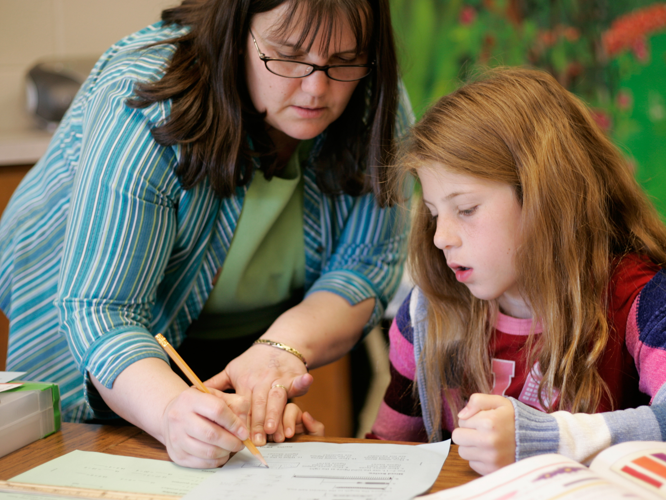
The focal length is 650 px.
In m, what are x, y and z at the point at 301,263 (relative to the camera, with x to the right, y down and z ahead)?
(-0.06, 0.02, 1.15)

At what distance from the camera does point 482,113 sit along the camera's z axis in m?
0.89

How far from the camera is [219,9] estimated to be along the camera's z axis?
0.90 meters

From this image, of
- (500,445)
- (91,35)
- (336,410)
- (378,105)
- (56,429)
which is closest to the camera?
(500,445)

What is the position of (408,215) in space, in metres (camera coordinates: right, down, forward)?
(0.14, -0.06, 1.20)

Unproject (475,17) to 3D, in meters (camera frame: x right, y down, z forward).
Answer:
(0.52, -0.85, 2.37)

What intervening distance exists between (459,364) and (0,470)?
615mm

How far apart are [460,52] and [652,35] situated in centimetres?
71

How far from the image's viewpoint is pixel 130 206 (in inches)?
34.7

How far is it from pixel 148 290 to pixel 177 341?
0.56 feet

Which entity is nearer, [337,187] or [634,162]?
[337,187]

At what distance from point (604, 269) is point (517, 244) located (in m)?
0.12

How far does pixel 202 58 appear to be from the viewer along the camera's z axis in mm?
952

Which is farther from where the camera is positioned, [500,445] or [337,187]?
[337,187]

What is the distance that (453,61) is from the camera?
2392mm

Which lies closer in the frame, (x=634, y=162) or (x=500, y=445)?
(x=500, y=445)

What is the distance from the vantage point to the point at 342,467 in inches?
27.0

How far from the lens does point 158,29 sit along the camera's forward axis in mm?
1067

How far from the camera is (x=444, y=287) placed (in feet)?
3.33

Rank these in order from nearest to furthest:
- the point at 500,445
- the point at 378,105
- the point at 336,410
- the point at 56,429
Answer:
the point at 500,445 → the point at 56,429 → the point at 378,105 → the point at 336,410

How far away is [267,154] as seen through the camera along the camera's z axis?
1.00m

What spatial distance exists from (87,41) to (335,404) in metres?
1.70

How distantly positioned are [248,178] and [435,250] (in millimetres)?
313
